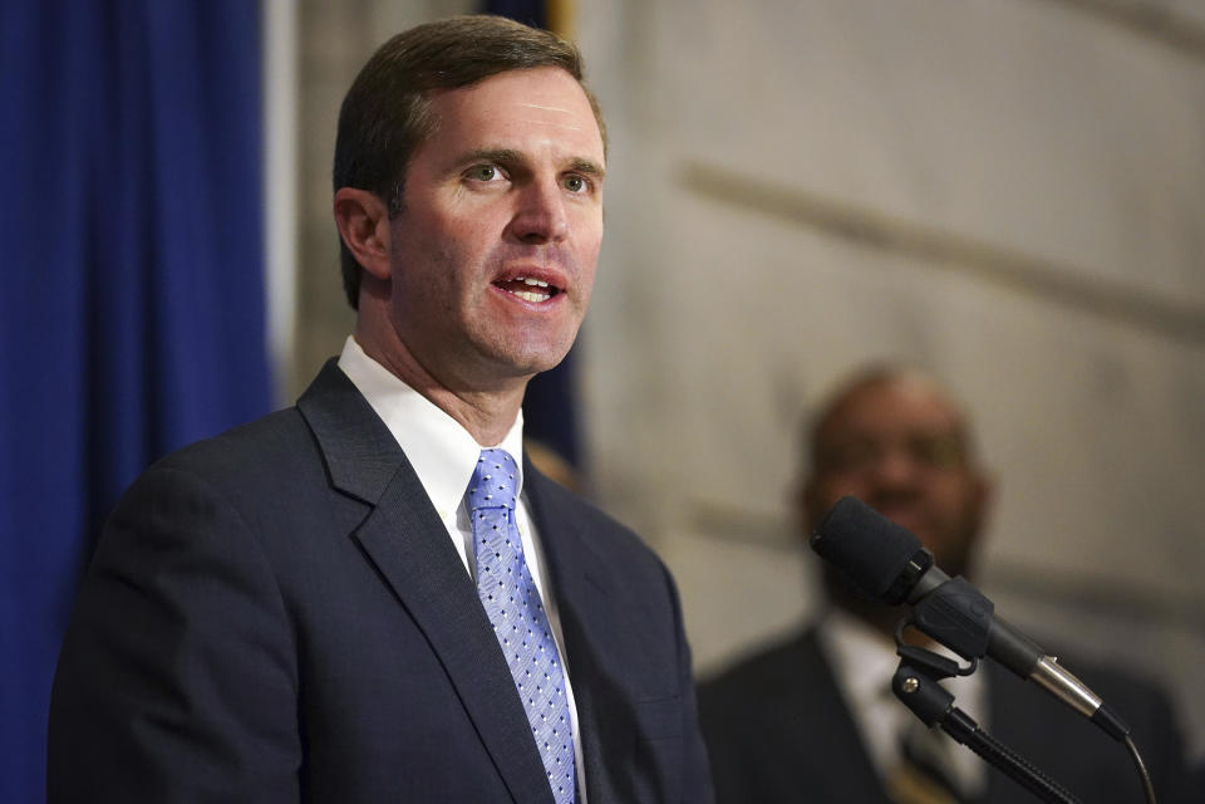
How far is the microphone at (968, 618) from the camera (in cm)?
494.7
